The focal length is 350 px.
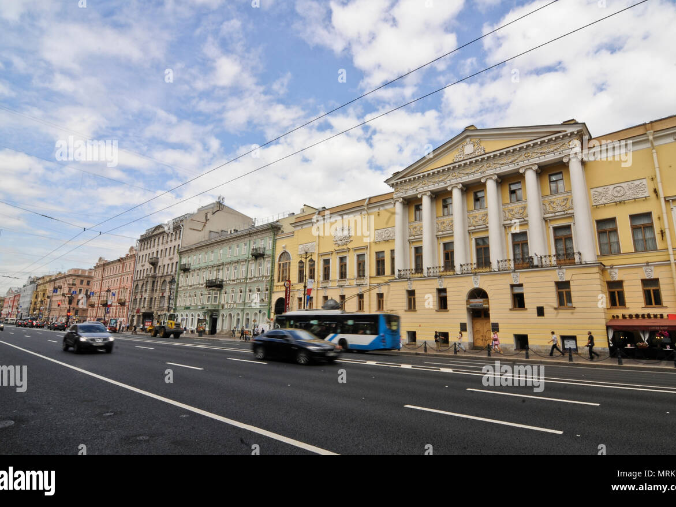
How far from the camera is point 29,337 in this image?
2844cm

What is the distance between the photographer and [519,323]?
24.8 meters

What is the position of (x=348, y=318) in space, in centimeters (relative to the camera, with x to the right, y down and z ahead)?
(78, 456, 2452)

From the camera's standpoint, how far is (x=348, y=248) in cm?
3792

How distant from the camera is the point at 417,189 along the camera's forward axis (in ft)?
108

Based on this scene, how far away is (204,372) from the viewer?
1138 centimetres

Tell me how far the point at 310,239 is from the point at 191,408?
1382 inches

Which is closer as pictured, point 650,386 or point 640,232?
point 650,386

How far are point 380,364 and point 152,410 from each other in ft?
34.2

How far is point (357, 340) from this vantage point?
2381cm

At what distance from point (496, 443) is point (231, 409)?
4645mm

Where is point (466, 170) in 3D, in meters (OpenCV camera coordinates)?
(11.07, -7.14, 29.98)

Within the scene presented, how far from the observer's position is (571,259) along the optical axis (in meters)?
24.0

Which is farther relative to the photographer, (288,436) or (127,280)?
(127,280)

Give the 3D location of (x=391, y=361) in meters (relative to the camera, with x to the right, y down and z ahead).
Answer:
(2.66, 5.34, 17.20)

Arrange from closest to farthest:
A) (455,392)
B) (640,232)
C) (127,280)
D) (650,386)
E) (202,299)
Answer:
1. (455,392)
2. (650,386)
3. (640,232)
4. (202,299)
5. (127,280)

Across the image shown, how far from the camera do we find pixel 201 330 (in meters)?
45.8

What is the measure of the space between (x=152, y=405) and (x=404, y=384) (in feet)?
20.9

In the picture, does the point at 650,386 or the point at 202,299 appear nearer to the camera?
the point at 650,386

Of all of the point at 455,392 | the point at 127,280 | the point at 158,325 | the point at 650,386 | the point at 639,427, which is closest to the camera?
the point at 639,427

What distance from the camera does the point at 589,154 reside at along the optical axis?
2483cm

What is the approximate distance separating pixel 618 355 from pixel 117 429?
22372 mm

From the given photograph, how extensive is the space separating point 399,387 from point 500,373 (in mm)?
5604
